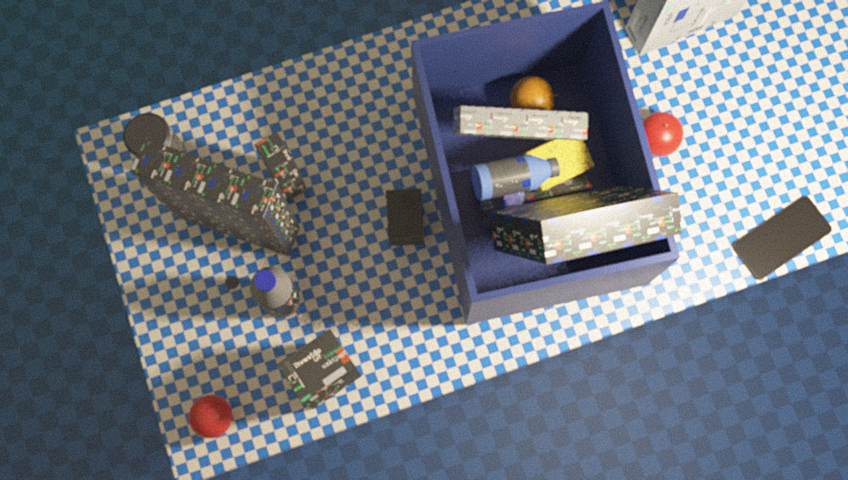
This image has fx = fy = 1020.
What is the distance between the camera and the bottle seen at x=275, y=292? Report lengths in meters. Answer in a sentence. From the look of it, the bottle seen at x=275, y=292 is 1.50 meters from the camera.
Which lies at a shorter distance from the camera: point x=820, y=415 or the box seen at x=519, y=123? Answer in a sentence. Of point x=820, y=415 and the box seen at x=519, y=123, nearest the camera position is the box seen at x=519, y=123.
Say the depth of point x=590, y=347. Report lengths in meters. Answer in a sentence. From the viewpoint of this photo, point x=590, y=347 is 2.55 meters away.
